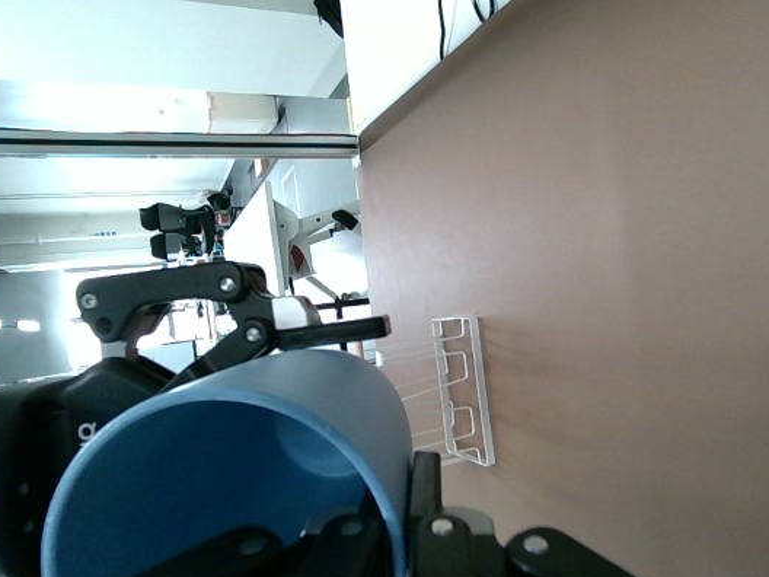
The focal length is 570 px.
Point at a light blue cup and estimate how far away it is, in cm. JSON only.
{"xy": [278, 440], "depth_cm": 19.6}
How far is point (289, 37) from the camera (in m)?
2.75
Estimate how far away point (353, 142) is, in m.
1.25
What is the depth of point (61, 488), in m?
0.12
